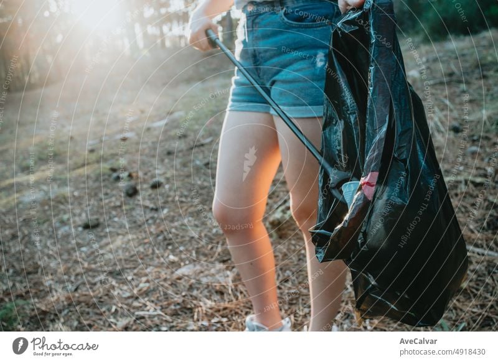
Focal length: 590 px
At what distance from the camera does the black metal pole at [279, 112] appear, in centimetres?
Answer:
About 151.8 centimetres.
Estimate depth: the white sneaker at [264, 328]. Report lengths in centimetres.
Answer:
About 177.9 centimetres.
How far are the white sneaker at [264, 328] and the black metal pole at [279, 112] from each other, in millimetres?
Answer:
About 680 millimetres.
